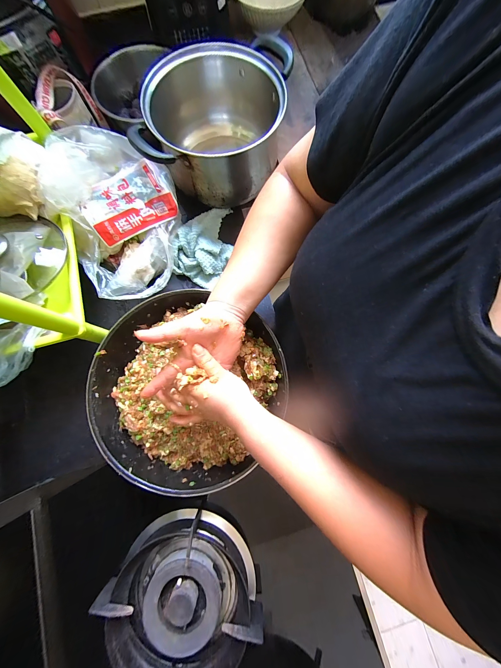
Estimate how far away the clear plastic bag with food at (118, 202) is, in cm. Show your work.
Edge pixels: (67, 126), (163, 289)
Physical span ≈ 34.6 cm
Span in pixels = √((163 - 67)² + (289 - 126)²) = 189 px
Focal length ≈ 230 px
Distance = focal length × physical span / span in pixels = 230 × 34.6 / 189 = 42.1 cm
